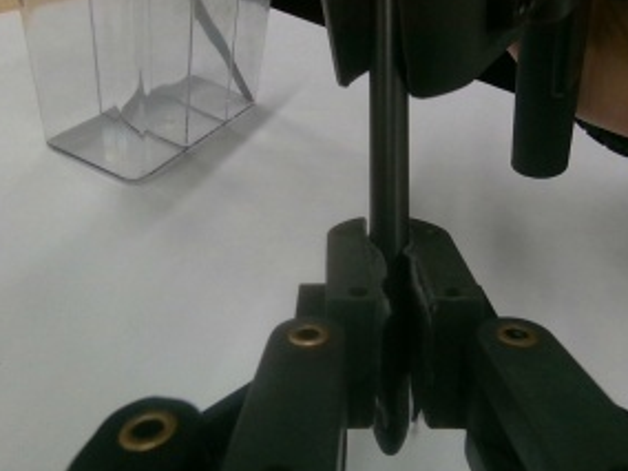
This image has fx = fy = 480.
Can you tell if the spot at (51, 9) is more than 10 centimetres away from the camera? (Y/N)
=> Y
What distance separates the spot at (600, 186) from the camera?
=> 35.1 centimetres
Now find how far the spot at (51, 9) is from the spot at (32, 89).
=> 10.6 centimetres
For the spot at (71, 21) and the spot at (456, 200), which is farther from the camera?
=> The spot at (456, 200)
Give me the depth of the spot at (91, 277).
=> 19.9 centimetres
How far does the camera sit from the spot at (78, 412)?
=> 15.8 centimetres
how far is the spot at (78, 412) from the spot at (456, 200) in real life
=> 23.0 centimetres
